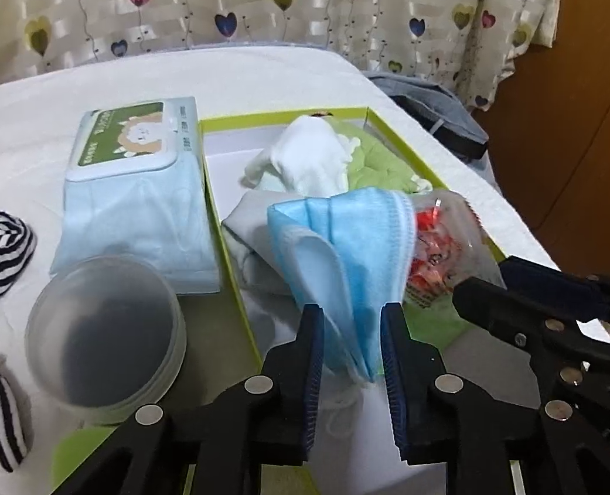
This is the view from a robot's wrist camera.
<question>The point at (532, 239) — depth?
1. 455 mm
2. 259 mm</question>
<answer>2.</answer>
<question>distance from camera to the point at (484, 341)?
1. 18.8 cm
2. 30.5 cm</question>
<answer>1.</answer>
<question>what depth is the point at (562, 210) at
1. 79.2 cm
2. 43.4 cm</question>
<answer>1.</answer>
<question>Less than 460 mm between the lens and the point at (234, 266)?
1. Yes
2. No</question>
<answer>1.</answer>
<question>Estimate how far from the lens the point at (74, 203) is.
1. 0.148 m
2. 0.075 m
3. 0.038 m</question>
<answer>1.</answer>
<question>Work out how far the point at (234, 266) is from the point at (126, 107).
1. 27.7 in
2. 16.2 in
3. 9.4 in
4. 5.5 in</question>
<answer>4.</answer>
